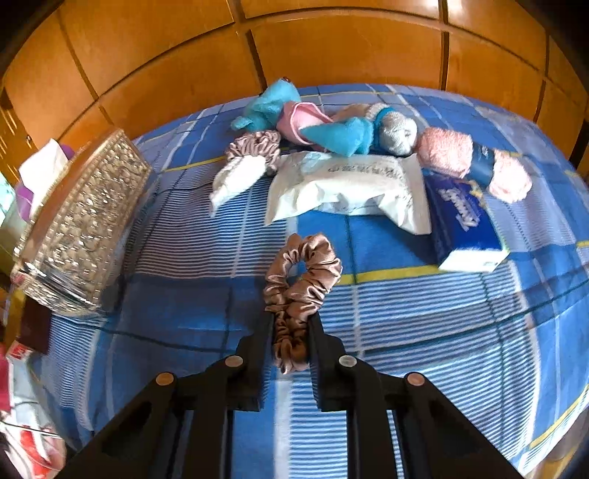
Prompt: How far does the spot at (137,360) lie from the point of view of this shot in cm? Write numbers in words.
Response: twelve centimetres

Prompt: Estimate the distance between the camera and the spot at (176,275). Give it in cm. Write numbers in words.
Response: sixteen centimetres

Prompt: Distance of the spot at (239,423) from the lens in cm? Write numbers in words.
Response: ten centimetres

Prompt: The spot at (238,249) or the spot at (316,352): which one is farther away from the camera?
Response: the spot at (238,249)

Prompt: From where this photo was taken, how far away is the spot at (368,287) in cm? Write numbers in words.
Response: thirteen centimetres

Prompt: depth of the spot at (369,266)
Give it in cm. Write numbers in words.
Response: fourteen centimetres

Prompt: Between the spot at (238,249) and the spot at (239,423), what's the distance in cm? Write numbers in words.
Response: twelve centimetres

